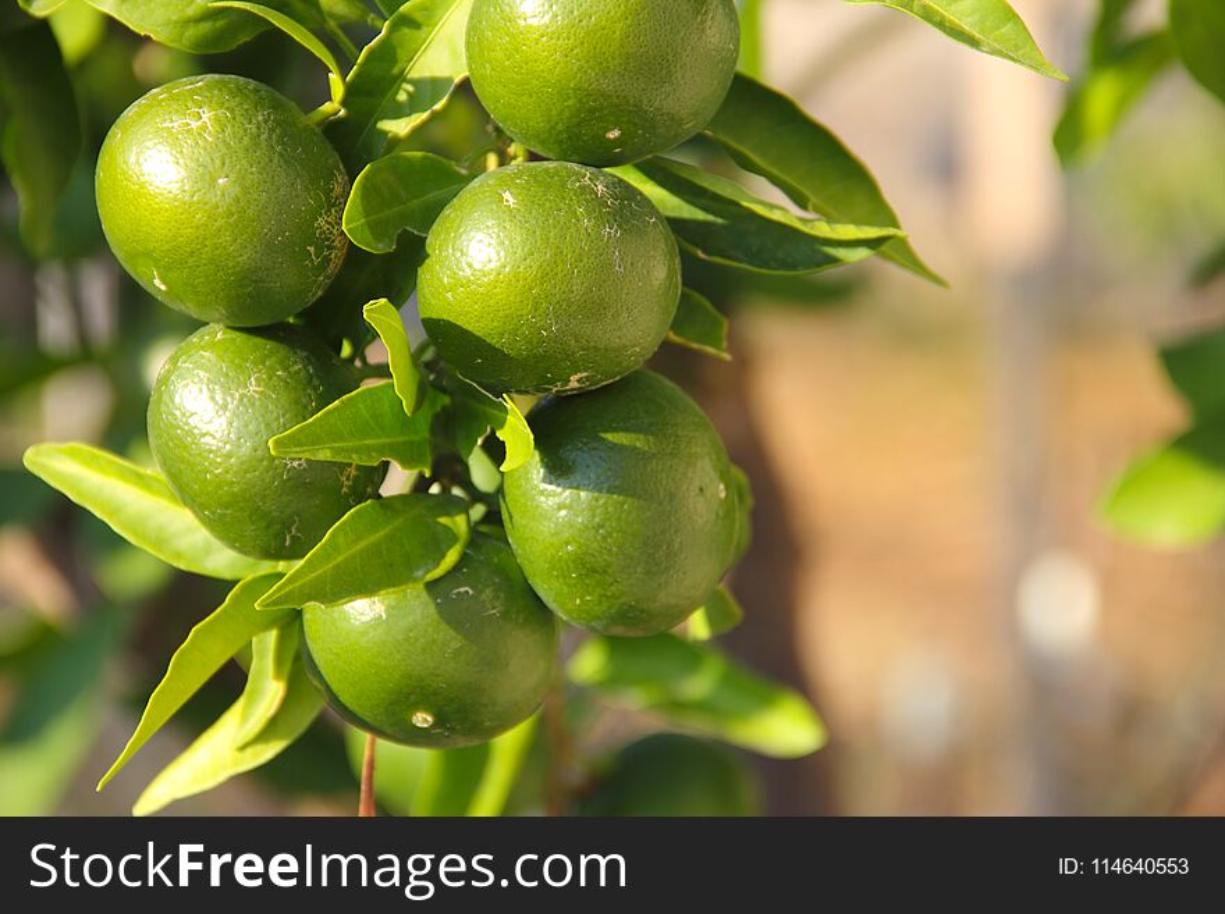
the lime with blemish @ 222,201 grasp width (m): 0.051
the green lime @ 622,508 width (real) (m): 0.051
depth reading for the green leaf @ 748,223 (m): 0.417
